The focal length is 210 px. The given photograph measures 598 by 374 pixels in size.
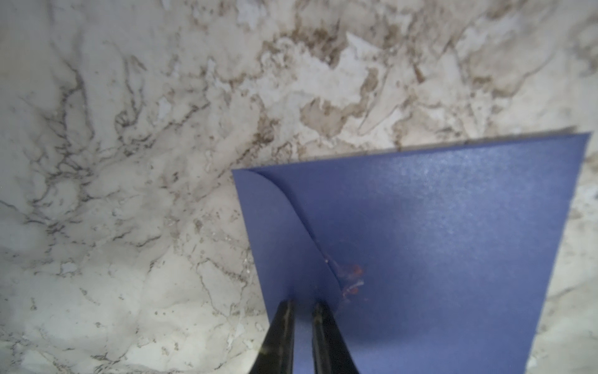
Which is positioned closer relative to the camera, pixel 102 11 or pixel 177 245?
pixel 102 11

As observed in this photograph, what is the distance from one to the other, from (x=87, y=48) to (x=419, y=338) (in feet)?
0.51

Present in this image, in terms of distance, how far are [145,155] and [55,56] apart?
0.04 metres

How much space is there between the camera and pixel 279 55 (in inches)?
2.46

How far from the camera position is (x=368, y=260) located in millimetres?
75

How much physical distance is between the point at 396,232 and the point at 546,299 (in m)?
0.06

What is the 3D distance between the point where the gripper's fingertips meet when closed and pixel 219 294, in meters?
0.04

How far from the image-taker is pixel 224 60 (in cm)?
6.5

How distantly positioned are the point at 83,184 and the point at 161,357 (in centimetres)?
9.8

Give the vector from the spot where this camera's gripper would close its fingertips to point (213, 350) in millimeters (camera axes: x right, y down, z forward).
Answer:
(-47, 28, 15)

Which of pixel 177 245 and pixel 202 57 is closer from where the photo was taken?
pixel 202 57

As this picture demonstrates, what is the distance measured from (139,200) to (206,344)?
0.08 m

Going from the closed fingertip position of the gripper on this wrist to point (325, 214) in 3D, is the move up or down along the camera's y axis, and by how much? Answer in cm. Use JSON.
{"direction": "up", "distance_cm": 4.3}

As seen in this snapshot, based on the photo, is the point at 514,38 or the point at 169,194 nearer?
the point at 514,38

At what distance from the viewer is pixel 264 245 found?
0.273 ft

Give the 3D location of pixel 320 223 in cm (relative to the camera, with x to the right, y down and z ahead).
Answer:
(0.7, 1.1, 7.5)

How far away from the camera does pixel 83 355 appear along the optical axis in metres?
0.13

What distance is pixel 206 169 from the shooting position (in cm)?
7.8

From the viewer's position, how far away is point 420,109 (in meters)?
0.06

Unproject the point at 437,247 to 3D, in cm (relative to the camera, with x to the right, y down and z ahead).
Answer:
(4.7, 1.8, 7.2)

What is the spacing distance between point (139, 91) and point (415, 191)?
0.10 meters

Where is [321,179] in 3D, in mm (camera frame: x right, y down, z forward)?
(7, -4, 72)

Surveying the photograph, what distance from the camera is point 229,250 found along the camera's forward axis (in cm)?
8.8

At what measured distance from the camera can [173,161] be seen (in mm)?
79

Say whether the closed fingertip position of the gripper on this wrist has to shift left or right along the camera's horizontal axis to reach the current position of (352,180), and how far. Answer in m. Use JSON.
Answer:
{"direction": "right", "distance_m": 0.017}
